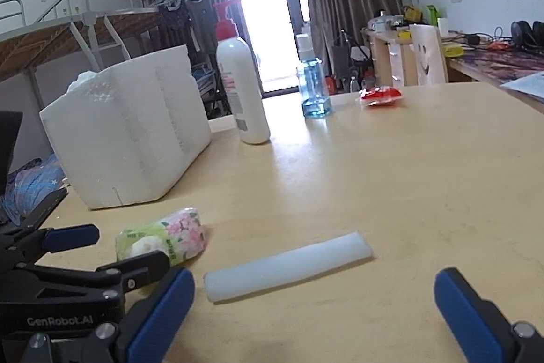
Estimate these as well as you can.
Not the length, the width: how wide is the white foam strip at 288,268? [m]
About 0.022 m
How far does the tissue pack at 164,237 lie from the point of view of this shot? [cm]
About 18.8 cm
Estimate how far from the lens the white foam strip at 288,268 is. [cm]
About 17.3 cm
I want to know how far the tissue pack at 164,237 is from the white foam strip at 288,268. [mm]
About 96 mm
